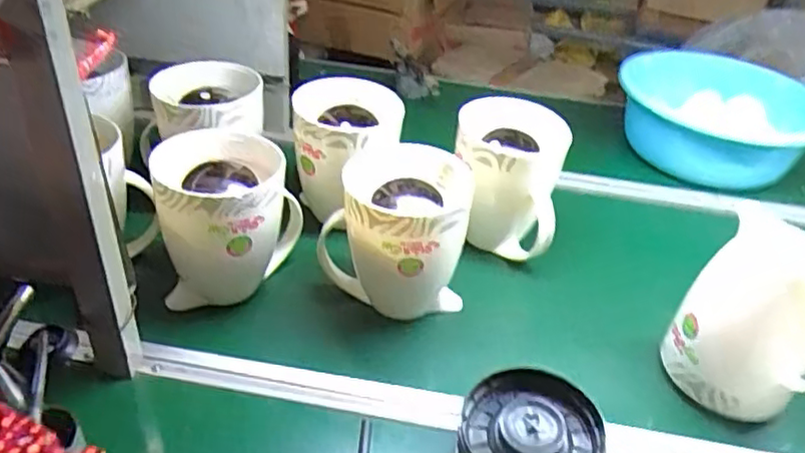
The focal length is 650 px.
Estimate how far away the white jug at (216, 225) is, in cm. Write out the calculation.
Edges: (225, 128), (225, 306)
Real span ≈ 18.8 cm
Apparent span = 306 - 128 = 178 px
Distance from the camera = focal length · real span / apparent span = 650 · 18.8 / 178 = 68.7 cm
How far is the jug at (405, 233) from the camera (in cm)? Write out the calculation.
Edges: (399, 142), (399, 320)
Real span ≈ 18.8 cm
Apparent span = 320 - 142 = 178 px
Distance from the camera = focal length · real span / apparent span = 650 · 18.8 / 178 = 68.7 cm
